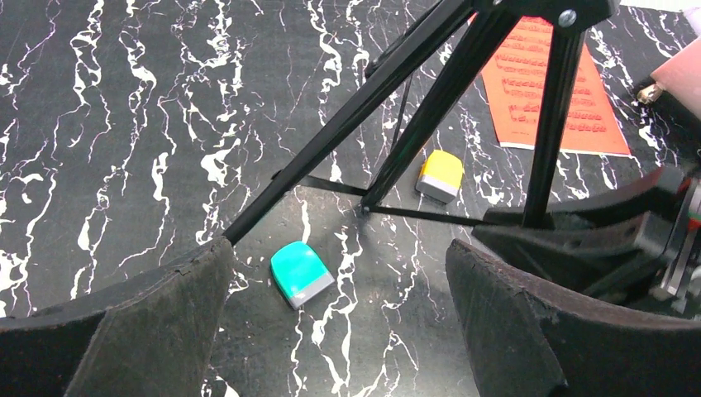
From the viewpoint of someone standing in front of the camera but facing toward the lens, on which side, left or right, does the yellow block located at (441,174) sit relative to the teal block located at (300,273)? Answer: Left.
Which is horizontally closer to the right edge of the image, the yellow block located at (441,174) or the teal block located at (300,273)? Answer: The yellow block.
